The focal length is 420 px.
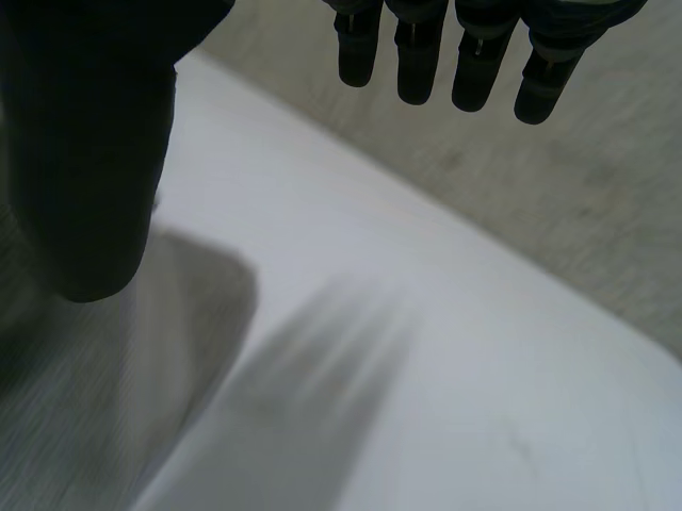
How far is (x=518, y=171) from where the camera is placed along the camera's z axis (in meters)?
0.62

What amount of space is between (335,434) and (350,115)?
0.55 m

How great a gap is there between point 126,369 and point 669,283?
0.68 meters

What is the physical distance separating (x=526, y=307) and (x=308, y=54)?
1.703 ft

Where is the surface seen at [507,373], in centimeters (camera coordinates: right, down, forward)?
(16.0, 11.4, 39.3)

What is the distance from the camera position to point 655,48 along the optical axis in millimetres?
503

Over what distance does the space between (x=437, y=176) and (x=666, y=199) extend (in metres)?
0.31

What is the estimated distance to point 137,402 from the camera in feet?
0.77

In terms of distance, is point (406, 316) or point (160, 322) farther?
point (406, 316)

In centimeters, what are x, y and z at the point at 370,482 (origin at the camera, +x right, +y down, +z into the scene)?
(2.0, 14.0, 25.3)

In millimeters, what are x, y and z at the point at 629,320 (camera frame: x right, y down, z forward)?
(438, 104, 624)

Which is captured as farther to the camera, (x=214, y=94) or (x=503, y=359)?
(x=214, y=94)

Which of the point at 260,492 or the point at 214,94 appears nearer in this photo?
the point at 260,492

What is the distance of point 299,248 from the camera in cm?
41.1

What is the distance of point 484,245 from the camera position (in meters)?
0.63

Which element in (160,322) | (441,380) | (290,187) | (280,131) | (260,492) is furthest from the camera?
(280,131)

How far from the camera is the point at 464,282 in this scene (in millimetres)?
504

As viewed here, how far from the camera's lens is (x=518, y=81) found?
0.58m

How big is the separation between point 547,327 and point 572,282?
0.593ft

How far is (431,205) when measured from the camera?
66.9 cm

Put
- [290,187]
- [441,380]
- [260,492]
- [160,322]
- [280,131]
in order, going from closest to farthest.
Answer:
[260,492], [160,322], [441,380], [290,187], [280,131]

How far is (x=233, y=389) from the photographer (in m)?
0.27

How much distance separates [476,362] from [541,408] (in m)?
0.07
